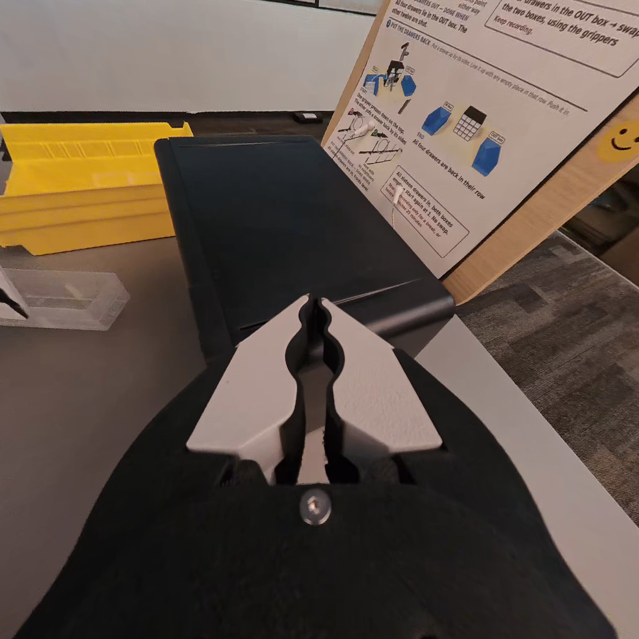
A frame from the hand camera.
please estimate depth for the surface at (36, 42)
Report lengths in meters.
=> Roughly 1.747 m.
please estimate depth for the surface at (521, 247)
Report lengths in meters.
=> Roughly 0.226 m.
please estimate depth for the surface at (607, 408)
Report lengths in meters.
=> Roughly 1.239 m.
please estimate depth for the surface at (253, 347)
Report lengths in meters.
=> Roughly 0.096 m.
